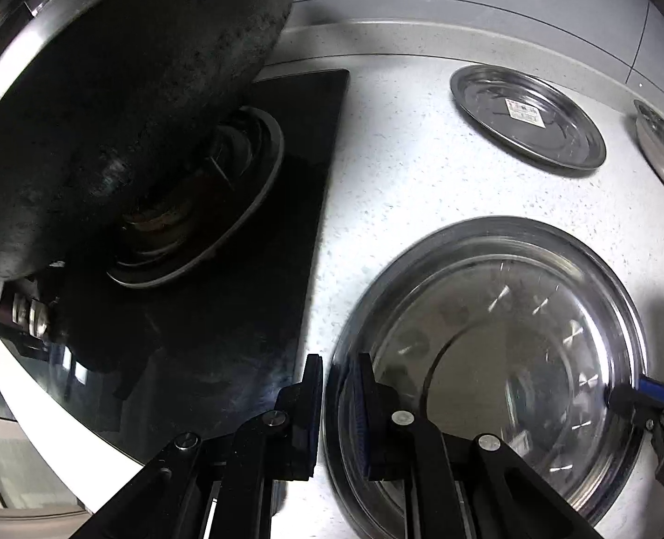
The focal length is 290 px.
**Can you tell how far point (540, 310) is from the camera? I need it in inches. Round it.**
Maybe 6 inches.

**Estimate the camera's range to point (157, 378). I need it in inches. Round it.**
Close to 7 inches.

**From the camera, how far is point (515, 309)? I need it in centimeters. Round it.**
I'd say 16 centimeters.

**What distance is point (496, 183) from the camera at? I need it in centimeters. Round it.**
The camera is 22 centimeters from point (496, 183).

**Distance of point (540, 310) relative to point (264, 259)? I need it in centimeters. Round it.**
It's about 20 centimeters.

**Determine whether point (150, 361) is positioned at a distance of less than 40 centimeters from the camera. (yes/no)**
Yes

